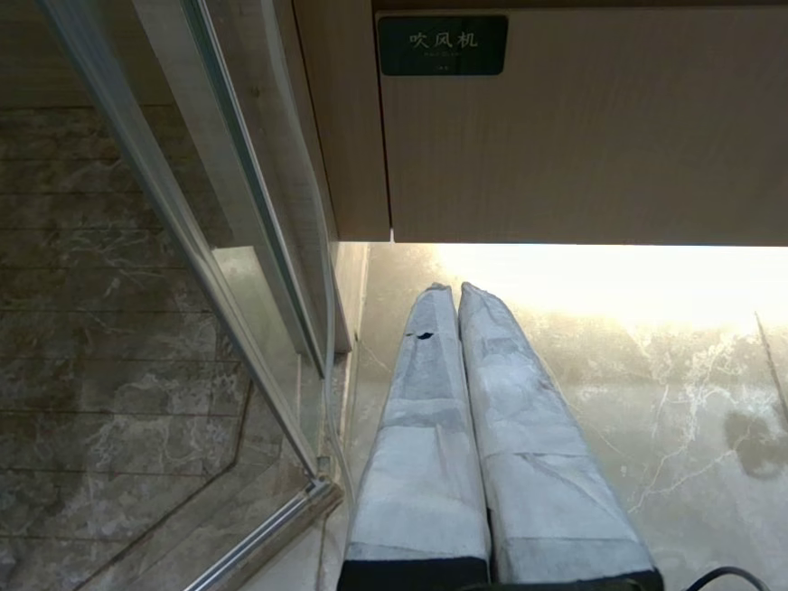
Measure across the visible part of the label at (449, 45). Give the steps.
True span ≈ 9.4 cm
Endpoints: (379, 46), (505, 45)
Span in the image = sqrt((505 - 379)^2 + (46 - 45)^2) = 126 px
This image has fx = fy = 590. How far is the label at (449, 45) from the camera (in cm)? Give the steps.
Distance from the camera = focal length * true span / span in the image = 590 * 9.4 / 126 = 44.0 cm
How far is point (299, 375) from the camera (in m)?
0.60
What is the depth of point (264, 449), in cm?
67.6
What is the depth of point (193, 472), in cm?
66.3
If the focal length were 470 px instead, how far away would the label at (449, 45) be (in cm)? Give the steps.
Distance from the camera = focal length * true span / span in the image = 470 * 9.4 / 126 = 35.1 cm
